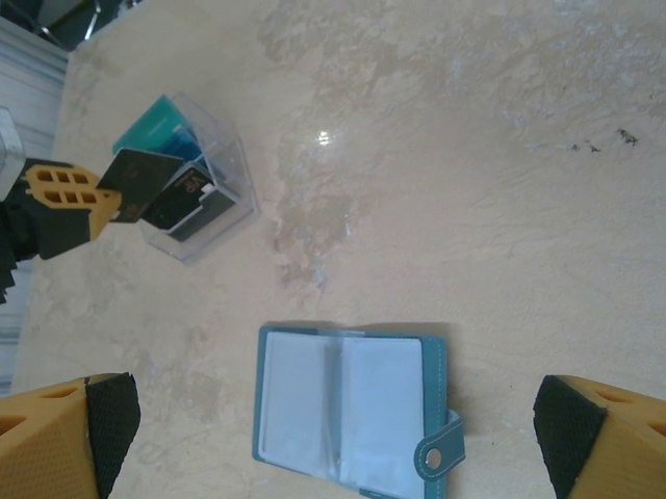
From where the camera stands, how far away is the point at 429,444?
204mm

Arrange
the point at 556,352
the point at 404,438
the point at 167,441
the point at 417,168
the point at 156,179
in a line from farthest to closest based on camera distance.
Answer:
the point at 167,441 > the point at 156,179 > the point at 417,168 > the point at 404,438 > the point at 556,352

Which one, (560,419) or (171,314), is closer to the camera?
(560,419)

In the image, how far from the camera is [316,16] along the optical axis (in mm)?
377

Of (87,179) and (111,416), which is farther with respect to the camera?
(87,179)

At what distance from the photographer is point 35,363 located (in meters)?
0.561

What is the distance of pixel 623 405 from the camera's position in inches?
2.93

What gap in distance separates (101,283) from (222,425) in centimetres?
26.4

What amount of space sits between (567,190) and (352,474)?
0.224 metres

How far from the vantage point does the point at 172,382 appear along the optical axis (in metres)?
0.398

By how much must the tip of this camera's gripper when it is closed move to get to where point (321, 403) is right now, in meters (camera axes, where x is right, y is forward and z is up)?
(-0.007, 0.198, -0.078)

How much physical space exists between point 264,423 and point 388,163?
22.1cm

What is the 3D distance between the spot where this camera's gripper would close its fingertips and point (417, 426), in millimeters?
179

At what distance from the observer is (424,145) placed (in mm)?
294

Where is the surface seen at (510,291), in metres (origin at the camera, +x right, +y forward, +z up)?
(0.108, 0.245, -0.027)

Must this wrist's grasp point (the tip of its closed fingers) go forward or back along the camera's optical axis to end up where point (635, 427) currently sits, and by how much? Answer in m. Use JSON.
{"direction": "back", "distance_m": 0.028}

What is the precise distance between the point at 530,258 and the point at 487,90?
4.62 inches

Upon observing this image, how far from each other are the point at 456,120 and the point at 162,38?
431mm

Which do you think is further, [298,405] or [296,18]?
[296,18]

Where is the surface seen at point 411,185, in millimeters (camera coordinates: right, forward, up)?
(58, 293, 44)

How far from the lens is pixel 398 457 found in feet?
0.832

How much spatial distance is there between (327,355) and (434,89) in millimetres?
207

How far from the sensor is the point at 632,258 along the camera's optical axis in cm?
21.4

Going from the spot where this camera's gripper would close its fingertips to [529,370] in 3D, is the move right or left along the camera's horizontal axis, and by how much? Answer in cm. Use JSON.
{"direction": "right", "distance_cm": 11.2}

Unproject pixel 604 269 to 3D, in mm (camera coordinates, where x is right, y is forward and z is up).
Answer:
(148, 221, -12)

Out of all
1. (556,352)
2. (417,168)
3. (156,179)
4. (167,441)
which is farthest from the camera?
(167,441)

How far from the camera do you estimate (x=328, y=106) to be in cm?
35.0
